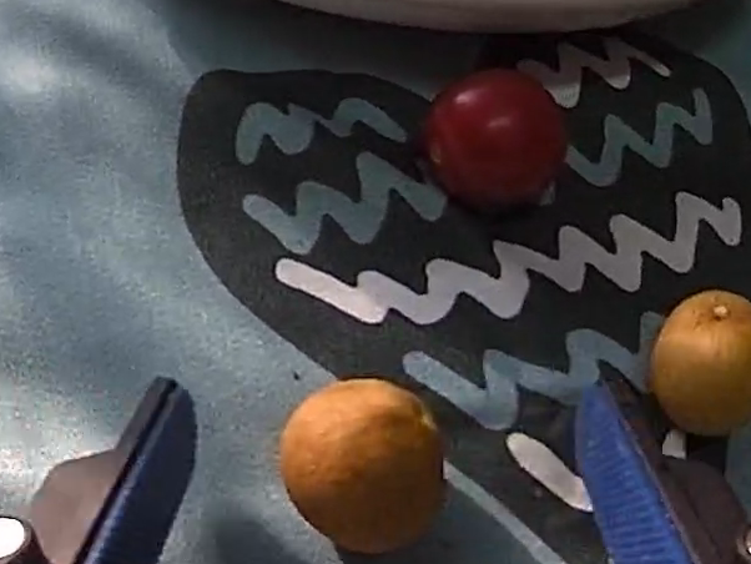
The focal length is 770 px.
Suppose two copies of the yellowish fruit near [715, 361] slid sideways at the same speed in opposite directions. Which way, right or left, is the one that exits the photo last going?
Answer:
left
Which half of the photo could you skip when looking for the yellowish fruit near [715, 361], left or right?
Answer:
left
